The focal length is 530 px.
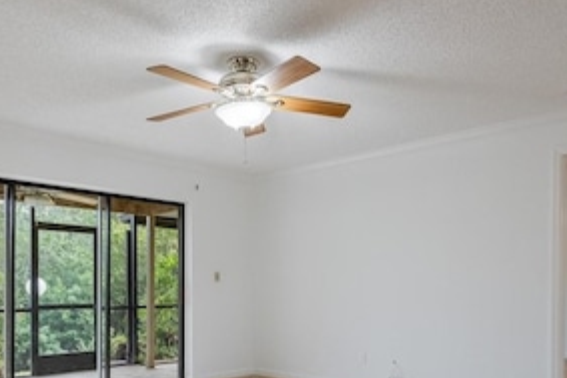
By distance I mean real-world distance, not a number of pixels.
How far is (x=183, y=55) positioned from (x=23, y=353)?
3380 millimetres

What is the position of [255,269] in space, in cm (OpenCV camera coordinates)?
(-37, 106, 672)

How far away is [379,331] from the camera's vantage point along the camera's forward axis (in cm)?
545

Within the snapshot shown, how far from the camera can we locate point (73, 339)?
546cm

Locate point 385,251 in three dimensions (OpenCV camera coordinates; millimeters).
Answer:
(1061, 679, 5532)

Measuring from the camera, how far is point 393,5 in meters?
2.84

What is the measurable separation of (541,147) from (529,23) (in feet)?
6.25

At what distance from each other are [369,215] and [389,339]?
134 cm

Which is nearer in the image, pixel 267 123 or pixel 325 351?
pixel 267 123

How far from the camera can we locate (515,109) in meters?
4.42

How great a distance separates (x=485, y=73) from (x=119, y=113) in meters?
2.77

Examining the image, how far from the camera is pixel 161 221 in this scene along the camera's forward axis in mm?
6442

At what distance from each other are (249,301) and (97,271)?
77.9 inches

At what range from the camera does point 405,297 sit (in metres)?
5.29

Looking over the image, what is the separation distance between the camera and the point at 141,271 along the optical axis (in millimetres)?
6396

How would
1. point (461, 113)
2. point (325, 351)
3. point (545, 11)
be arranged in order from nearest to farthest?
point (545, 11) < point (461, 113) < point (325, 351)

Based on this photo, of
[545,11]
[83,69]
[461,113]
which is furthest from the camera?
[461,113]

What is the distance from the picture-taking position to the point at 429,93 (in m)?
4.06

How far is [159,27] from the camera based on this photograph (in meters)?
3.02

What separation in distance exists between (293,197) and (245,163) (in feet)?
2.41

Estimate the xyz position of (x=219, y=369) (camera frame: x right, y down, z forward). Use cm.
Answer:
(-78, 219, 611)

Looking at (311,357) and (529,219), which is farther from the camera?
(311,357)

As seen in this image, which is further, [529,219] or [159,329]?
[159,329]
